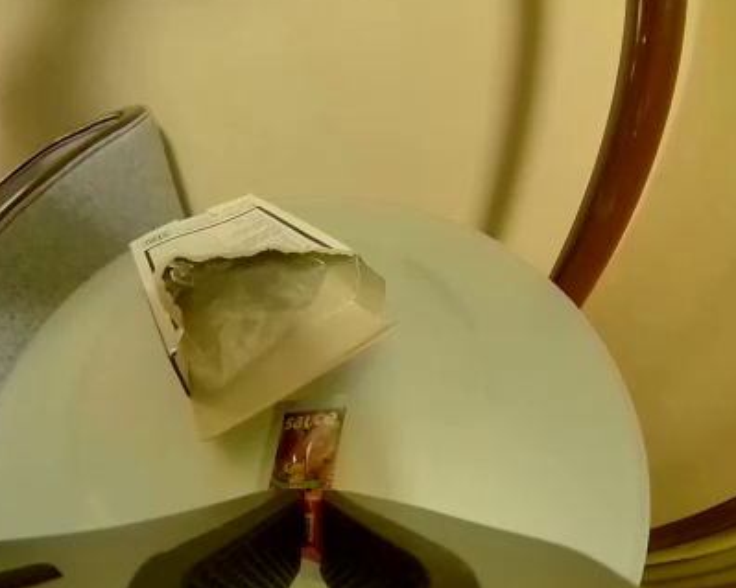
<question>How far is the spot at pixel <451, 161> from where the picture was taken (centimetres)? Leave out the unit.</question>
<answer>55.7</answer>
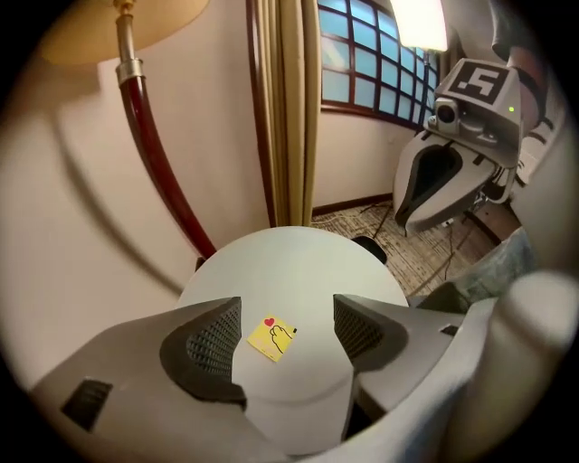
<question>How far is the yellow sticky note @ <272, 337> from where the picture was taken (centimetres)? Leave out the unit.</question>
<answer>18.2</answer>
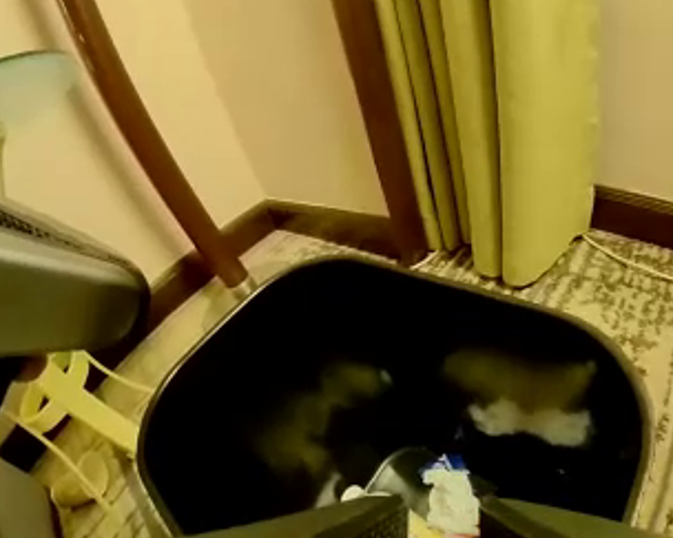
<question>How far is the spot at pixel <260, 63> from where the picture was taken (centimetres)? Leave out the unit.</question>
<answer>75.3</answer>
